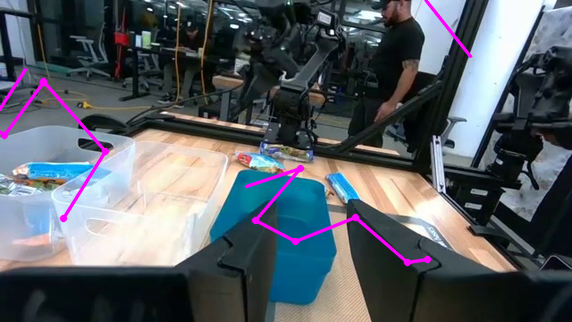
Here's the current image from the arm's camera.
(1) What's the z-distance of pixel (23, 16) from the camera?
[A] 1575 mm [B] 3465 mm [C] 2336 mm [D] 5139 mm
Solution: [B] 3465 mm
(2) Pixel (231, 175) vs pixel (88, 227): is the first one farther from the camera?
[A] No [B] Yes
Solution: [B] Yes
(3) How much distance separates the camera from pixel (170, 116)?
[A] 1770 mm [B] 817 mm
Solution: [B] 817 mm
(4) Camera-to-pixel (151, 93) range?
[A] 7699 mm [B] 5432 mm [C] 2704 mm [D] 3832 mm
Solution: [D] 3832 mm
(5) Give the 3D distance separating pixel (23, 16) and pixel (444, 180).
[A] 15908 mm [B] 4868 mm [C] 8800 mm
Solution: [B] 4868 mm
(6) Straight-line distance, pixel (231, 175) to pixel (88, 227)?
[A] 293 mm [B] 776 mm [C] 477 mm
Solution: [A] 293 mm
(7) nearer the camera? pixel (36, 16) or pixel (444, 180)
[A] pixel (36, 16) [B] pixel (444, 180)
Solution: [B] pixel (444, 180)
